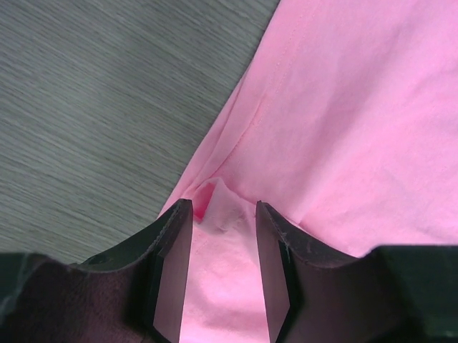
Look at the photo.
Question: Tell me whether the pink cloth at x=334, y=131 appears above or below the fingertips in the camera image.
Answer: above

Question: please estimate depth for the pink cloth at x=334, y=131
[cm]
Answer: 17.4

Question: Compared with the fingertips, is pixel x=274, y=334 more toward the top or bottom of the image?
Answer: bottom

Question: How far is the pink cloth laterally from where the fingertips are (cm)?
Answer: right: 6.9

